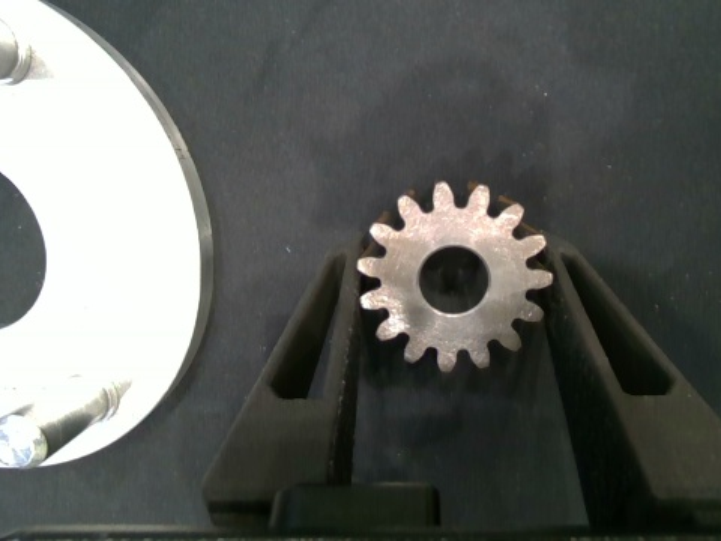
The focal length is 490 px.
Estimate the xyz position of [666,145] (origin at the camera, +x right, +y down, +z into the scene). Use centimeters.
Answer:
(7.5, -3.1, 11.3)

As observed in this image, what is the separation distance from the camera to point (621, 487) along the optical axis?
69 millimetres

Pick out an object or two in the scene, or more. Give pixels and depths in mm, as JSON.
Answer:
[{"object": "disc", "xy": [111, 226], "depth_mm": 135}]

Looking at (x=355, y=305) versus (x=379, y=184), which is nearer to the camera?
(x=355, y=305)

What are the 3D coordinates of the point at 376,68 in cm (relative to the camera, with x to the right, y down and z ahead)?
(0.4, -5.1, 12.2)

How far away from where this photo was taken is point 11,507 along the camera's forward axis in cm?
17.0

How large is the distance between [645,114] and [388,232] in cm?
7.0

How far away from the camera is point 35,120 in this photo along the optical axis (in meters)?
0.132

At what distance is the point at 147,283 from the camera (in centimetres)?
13.7

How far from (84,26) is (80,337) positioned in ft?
0.270

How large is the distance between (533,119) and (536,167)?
1.2 centimetres

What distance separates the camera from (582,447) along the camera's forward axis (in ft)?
0.286

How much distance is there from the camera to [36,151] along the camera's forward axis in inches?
5.25

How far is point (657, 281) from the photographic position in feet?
0.394

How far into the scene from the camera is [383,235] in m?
0.108

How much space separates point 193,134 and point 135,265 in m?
0.038

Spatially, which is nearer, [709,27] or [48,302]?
[709,27]

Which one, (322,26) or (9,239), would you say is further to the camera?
(9,239)
